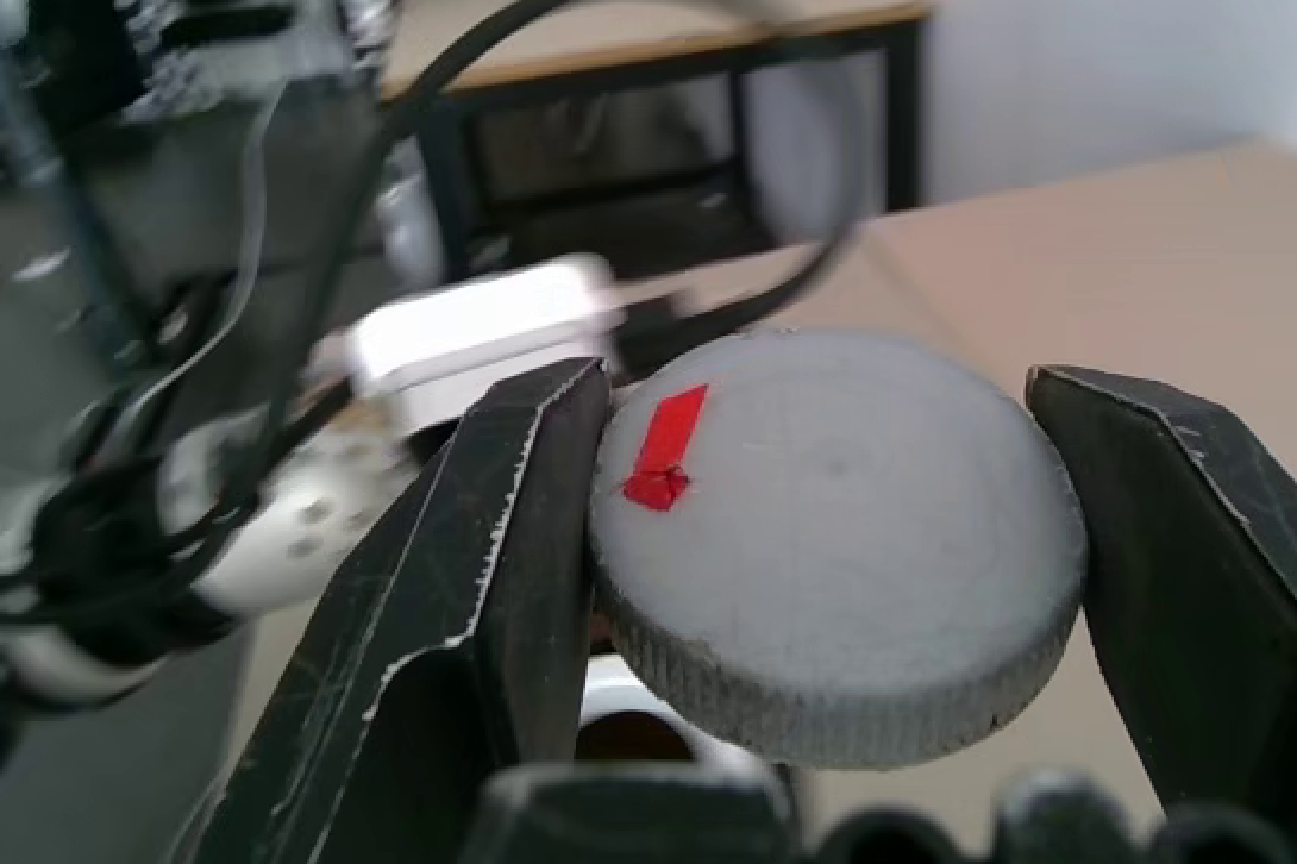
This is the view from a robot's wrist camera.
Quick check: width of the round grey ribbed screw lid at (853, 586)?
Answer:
0.043m
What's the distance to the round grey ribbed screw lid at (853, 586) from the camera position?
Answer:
0.078m
